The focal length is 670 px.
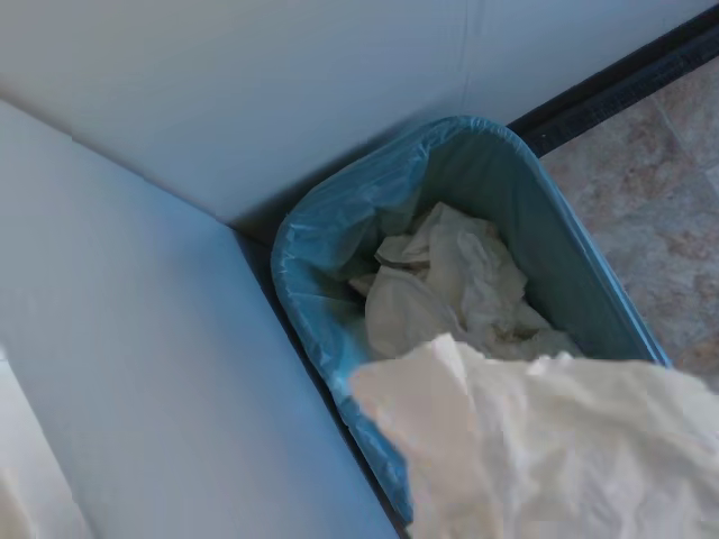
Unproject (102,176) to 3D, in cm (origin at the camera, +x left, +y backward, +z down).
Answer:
(16.1, -41.0, -5.8)

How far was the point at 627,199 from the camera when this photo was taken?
3.187 ft

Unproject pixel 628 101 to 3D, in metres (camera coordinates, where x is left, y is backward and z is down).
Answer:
(-0.372, -0.974, -0.247)

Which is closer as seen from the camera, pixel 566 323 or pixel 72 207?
pixel 72 207

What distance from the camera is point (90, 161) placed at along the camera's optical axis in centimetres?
40.4

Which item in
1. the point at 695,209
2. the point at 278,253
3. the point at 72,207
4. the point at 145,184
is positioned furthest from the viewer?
the point at 695,209

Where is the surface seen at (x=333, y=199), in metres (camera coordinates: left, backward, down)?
(0.036, -0.681, -0.075)

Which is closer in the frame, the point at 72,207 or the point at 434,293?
the point at 72,207

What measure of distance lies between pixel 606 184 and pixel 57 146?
0.799 meters

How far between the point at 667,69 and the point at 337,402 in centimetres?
69.6

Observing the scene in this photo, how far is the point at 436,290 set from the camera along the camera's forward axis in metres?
0.845

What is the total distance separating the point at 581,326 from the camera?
765 millimetres

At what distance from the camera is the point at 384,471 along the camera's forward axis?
2.009 feet

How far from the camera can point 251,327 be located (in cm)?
54.6

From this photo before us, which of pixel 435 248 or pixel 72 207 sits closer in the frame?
pixel 72 207

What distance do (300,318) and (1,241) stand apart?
37.7 cm

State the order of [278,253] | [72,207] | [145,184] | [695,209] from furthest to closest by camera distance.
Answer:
1. [695,209]
2. [278,253]
3. [145,184]
4. [72,207]

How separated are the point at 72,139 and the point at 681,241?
827 millimetres

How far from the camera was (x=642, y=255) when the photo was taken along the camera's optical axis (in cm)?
96.2

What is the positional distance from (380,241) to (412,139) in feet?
0.753

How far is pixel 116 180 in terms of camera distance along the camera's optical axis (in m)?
0.430

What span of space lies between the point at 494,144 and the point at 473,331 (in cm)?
25.3

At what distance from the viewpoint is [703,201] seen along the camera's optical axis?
0.948 metres
